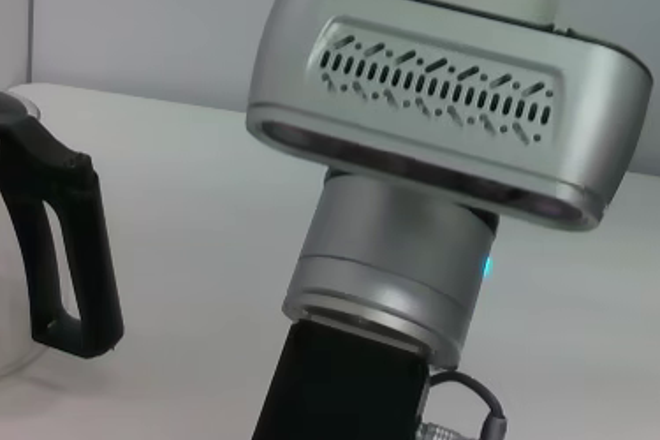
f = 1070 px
- How long is the black handle near x=36, y=171 in reality?
- From one end to the other, the black handle near x=36, y=171 is roughly 0.109 m.
- distance camera the black handle near x=36, y=171
- The camera depth at the black handle near x=36, y=171 is 0.452 m.
